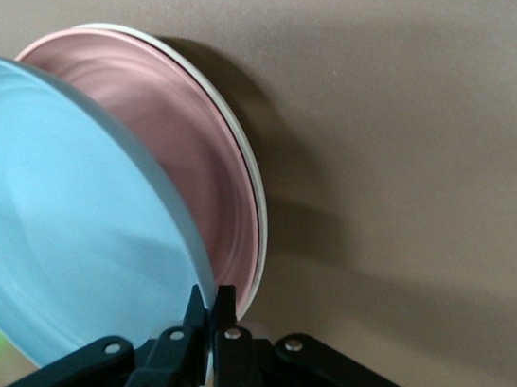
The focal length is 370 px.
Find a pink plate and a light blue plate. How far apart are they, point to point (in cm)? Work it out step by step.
Pink plate: at (140, 85), depth ≈ 19.7 cm
Light blue plate: at (67, 234), depth ≈ 20.2 cm
Offset across the image ≈ 9.1 cm
Depth offset = 20.2 − 19.7 = 0.5 cm
Straight-line distance = √(offset across the image² + depth offset²) = √(9.1² + 0.5²) = 9.1 cm
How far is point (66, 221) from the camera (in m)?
0.198
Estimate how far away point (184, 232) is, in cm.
13.6
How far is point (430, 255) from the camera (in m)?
0.169
